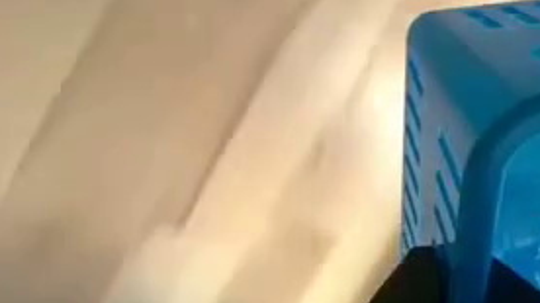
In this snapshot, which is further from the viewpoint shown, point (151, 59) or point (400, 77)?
point (400, 77)

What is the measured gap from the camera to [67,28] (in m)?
0.190

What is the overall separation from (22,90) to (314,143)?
105 millimetres

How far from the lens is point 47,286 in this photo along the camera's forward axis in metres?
0.224

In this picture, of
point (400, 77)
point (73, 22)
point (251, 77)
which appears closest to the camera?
point (73, 22)

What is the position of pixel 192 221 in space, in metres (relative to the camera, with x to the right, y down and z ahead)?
(-0.027, 0.026, 0.242)

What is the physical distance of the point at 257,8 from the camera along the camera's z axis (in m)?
0.215

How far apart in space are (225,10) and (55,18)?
0.050 metres

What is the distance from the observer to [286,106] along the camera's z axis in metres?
0.239

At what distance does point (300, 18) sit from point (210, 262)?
0.329ft

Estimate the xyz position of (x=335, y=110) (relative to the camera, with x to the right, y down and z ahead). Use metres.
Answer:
(0.026, -0.016, 0.251)

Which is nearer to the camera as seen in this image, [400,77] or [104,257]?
[104,257]

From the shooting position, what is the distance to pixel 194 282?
256mm

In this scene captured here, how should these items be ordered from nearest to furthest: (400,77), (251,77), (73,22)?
(73,22) < (251,77) < (400,77)

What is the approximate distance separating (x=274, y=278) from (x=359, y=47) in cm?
10.5

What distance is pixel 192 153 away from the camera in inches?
8.99

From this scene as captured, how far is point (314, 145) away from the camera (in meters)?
0.254

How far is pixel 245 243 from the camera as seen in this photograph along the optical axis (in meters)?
0.260

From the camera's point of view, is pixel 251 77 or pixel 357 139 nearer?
pixel 251 77

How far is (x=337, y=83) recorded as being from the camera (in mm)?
246

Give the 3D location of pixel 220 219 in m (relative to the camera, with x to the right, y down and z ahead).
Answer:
(-0.017, 0.026, 0.248)

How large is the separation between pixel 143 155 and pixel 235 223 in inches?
1.98
